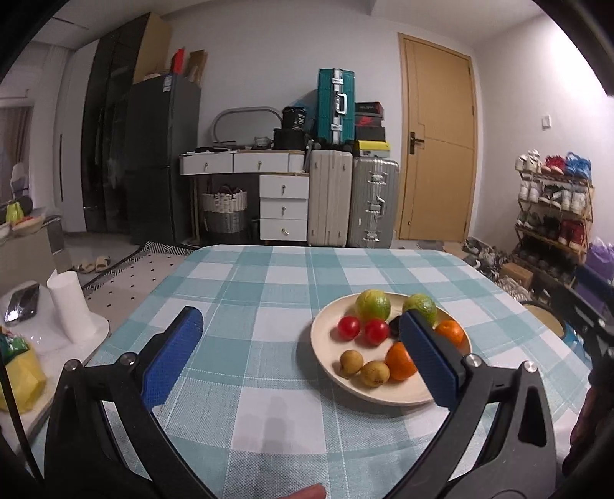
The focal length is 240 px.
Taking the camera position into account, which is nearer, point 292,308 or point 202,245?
point 292,308

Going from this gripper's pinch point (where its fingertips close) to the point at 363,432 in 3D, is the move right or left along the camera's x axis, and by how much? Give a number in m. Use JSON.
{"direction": "right", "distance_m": 0.062}

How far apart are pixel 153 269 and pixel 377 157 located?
2.01 m

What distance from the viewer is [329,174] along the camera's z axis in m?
1.77

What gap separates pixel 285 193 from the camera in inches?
73.44

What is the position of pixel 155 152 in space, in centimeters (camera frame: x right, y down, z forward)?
(-134.0, -81.7, 176.2)

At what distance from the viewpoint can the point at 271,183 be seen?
1.85m

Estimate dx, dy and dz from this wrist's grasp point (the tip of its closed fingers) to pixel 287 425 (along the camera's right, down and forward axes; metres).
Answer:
(-0.014, 0.149, 0.053)

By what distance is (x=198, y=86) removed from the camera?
6.417 ft

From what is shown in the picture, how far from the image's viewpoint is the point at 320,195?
1830mm

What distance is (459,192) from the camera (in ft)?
7.41

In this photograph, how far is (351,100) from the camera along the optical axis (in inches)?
65.57

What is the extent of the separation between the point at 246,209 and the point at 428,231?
197.8 cm

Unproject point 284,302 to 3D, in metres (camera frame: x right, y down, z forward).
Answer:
(-0.029, 0.108, 0.408)

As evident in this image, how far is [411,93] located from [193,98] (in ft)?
7.54

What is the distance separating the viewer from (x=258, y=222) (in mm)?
2032

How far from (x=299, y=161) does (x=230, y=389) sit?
5.808 feet

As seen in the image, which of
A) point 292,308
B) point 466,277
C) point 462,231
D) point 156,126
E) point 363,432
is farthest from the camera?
point 462,231

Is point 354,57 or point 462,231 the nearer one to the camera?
point 354,57

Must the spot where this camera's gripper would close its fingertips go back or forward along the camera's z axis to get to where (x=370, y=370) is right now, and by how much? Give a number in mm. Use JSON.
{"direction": "forward", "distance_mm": 95}

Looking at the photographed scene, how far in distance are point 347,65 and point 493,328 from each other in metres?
2.56

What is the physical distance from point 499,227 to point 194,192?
3143 millimetres

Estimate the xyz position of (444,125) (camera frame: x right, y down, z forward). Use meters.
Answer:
(1.582, -1.283, 2.029)

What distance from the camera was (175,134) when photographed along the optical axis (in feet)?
5.85

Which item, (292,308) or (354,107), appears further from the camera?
(354,107)

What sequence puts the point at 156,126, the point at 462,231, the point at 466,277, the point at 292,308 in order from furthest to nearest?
the point at 462,231 → the point at 156,126 → the point at 466,277 → the point at 292,308

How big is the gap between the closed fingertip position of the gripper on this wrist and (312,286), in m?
0.34
